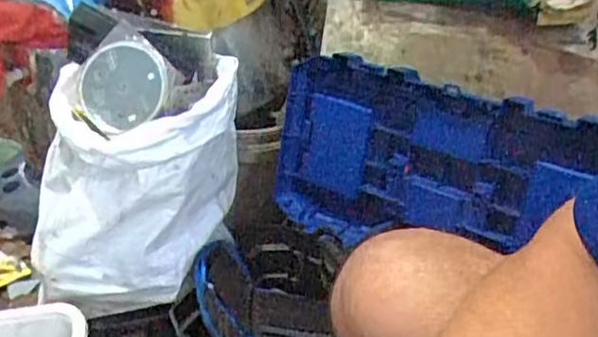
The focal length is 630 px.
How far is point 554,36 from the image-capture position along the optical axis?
755 millimetres

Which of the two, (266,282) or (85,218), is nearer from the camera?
(85,218)

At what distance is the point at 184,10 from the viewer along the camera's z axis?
0.88 metres

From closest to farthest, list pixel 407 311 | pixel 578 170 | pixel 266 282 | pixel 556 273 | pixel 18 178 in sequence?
pixel 556 273 → pixel 407 311 → pixel 578 170 → pixel 266 282 → pixel 18 178

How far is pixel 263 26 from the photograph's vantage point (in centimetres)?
93.4

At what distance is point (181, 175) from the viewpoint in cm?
76.7

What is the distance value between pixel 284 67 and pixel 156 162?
1.016ft

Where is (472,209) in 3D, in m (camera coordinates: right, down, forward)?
(0.230, 0.055, 0.829)

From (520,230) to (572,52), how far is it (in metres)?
0.23

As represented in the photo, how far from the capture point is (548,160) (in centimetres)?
74.9

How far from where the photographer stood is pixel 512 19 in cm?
78.1

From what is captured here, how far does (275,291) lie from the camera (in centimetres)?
92.4

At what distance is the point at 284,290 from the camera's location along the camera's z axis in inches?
36.59

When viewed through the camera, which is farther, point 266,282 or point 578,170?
point 266,282

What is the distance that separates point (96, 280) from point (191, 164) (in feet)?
0.64

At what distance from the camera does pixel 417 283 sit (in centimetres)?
43.8

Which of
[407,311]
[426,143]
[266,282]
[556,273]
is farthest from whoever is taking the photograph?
[266,282]

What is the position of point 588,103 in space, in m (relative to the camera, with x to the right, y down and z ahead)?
(0.345, -0.077, 0.746)

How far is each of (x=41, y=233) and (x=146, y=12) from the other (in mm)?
328

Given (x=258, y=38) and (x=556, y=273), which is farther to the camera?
(x=258, y=38)

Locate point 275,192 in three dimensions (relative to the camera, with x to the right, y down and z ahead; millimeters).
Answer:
(-36, 37, 964)

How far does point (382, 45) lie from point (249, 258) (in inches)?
14.45

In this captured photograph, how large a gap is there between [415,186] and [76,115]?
0.45 m
